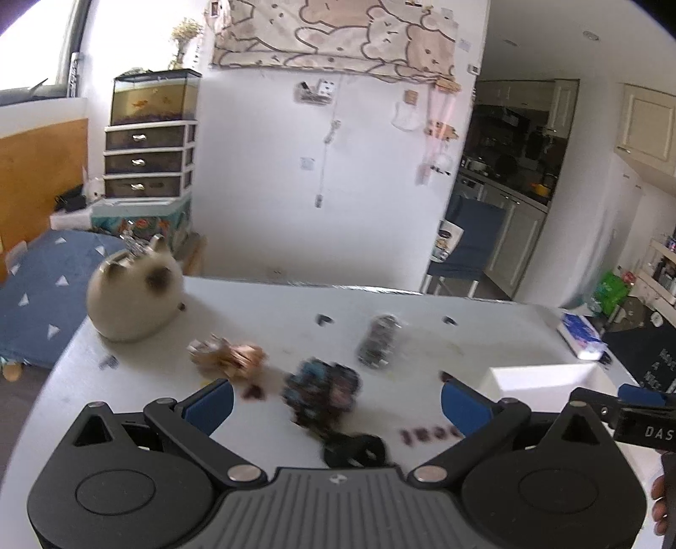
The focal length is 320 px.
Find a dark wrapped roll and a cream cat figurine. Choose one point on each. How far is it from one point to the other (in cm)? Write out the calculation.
Dark wrapped roll: at (378, 340), depth: about 49.5 cm
Cream cat figurine: at (133, 296), depth: about 37.9 cm
Offset across the image: about 35.9 cm
Depth offset = 49.5 - 37.9 = 11.6 cm
Distance = sqrt(offset across the image^2 + depth offset^2) = sqrt(35.9^2 + 11.6^2) = 37.7 cm
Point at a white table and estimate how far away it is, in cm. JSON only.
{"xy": [262, 313], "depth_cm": 52.6}
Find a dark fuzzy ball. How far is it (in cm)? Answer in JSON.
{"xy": [323, 391], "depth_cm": 34.8}
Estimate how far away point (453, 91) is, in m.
1.042
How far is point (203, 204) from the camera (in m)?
1.231
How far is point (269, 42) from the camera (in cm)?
84.8
